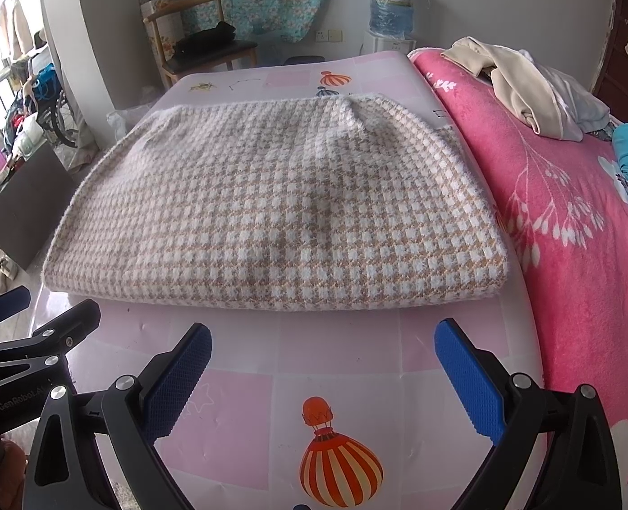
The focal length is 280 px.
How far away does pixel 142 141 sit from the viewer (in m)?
0.300

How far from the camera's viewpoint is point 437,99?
1.249 ft

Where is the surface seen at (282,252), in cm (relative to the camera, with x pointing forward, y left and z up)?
(19.6, 2.2, 0.2)

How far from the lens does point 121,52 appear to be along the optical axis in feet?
3.144

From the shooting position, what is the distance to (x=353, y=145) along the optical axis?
9.81 inches

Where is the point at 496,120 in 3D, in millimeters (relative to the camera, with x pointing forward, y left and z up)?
(318, -277, 204)

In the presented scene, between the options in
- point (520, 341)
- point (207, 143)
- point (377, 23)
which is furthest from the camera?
point (377, 23)

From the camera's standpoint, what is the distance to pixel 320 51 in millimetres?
1425

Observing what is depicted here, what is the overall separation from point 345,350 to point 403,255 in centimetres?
8.5

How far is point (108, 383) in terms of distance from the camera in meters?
0.188

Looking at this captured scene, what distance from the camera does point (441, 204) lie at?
0.212m

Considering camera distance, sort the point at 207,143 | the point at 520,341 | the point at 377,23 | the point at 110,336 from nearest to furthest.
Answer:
the point at 520,341, the point at 110,336, the point at 207,143, the point at 377,23

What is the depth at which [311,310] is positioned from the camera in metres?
0.203

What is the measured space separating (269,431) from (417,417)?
110 millimetres

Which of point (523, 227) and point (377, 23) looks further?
point (377, 23)

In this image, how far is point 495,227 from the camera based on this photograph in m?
0.180

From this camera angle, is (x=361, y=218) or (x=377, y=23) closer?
(x=361, y=218)

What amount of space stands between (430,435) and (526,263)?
0.645ft

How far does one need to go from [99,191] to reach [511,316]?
46.0 cm

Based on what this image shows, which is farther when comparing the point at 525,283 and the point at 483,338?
the point at 525,283

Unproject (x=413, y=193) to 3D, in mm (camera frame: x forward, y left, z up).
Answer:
(222, -85, 53)

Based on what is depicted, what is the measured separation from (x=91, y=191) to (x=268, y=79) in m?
0.421

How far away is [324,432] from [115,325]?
218mm
